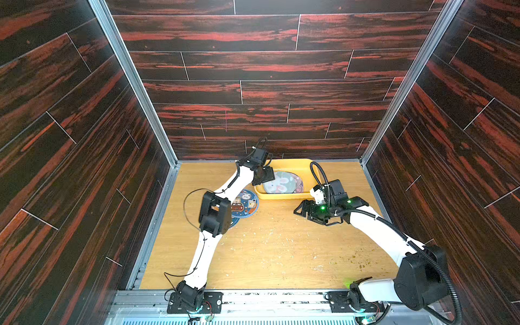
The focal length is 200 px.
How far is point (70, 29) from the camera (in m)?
0.59
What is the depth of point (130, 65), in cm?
81.0
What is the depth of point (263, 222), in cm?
96.6
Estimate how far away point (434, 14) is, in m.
0.70
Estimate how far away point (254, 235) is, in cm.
93.0
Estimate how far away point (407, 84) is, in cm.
86.4
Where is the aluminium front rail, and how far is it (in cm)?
(125, 308), 74.0 cm
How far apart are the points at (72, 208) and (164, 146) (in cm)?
61.0
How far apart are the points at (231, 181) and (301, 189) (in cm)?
50.3
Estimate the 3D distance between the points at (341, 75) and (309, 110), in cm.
18.8
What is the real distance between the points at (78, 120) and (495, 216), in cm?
125.3
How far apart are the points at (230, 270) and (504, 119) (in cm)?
100.0
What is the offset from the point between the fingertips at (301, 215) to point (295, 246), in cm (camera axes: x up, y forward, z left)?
-14.9, 4.4, 1.7
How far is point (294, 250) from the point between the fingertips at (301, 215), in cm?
16.7
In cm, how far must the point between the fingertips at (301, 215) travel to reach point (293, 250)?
16.8
